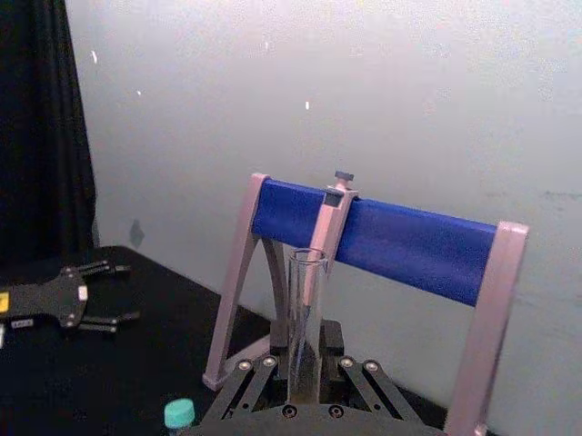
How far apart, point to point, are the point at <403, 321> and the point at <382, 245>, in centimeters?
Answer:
~18.5 centimeters
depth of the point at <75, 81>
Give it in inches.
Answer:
34.9 inches from the camera.
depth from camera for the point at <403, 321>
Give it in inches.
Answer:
18.7 inches, roughly.
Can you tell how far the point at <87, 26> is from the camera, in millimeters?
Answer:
Somewhere near 824 millimeters.
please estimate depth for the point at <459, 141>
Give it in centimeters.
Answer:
Maybe 39.3 centimeters.
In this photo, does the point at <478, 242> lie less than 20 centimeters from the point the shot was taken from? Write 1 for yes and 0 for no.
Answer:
0
